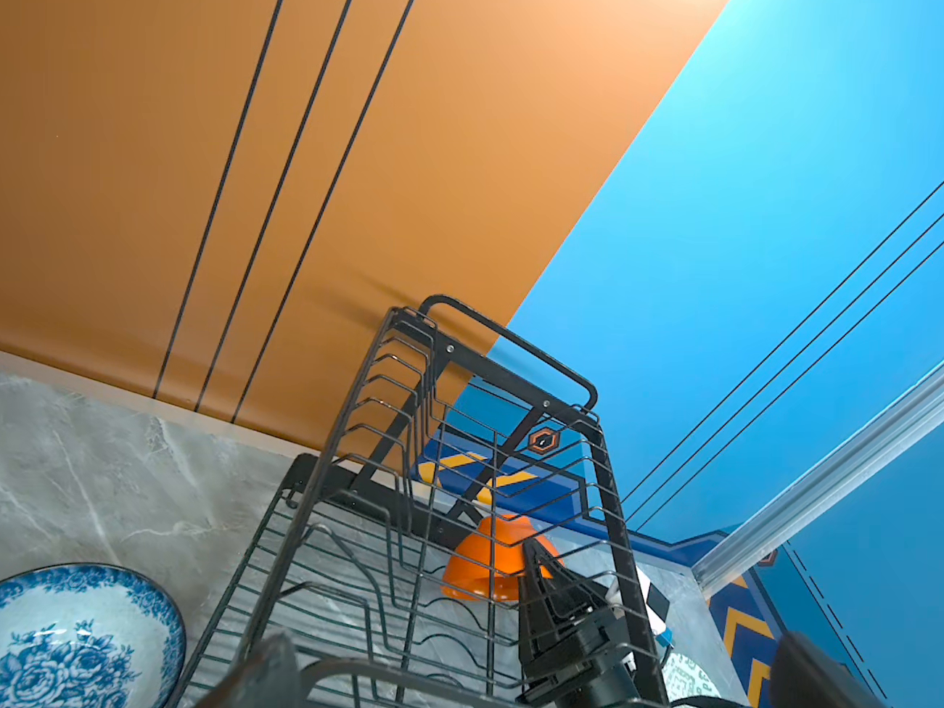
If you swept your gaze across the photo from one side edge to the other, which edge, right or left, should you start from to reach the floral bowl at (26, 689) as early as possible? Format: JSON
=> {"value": "left"}
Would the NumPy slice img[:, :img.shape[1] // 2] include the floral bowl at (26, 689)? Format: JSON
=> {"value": "yes"}
